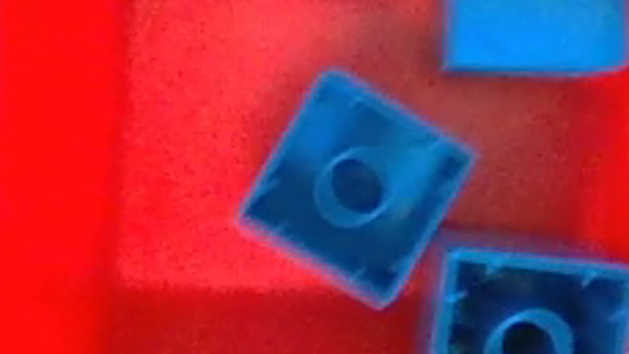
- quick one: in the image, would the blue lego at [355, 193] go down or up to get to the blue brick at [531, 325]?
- Down.
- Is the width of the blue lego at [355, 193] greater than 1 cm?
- Yes.
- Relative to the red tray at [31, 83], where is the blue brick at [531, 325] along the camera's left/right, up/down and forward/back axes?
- Right: 7.2 cm, down: 4.0 cm, forward: 3.2 cm.
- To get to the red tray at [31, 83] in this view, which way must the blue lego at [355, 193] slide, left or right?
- Left.
